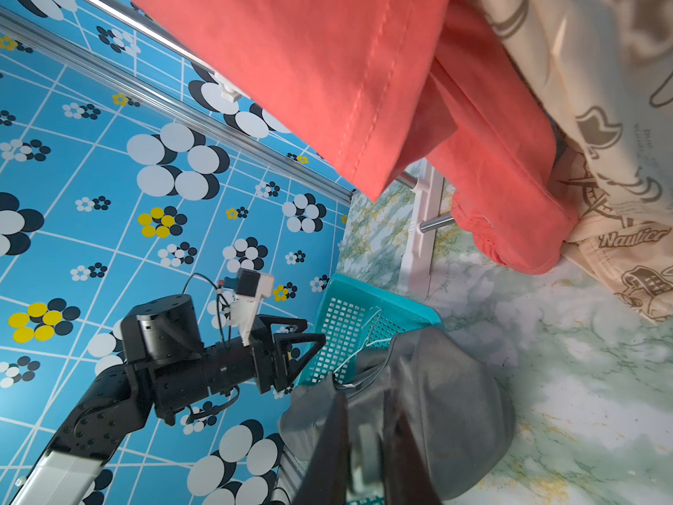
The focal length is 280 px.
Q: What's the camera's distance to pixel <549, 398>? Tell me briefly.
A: Looks like 26.9 cm.
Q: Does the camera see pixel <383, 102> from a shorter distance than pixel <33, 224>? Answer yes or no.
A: yes
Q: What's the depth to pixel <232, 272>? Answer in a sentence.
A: It's roughly 81.6 cm from the lens.
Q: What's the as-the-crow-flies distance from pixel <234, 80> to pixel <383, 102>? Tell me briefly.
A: ~4.7 cm
